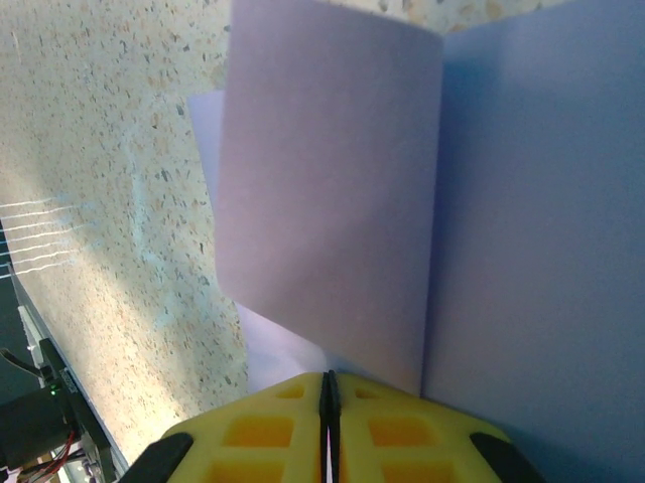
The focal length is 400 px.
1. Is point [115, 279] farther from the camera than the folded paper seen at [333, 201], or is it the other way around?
Point [115, 279].
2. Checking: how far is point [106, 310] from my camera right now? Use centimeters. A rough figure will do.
Approx. 24 cm.
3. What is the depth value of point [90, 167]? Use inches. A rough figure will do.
Approx. 8 in.
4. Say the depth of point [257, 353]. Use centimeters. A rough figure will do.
Approx. 12 cm.
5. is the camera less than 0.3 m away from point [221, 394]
Yes.
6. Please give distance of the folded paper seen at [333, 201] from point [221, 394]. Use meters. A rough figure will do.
Approx. 0.11 m.
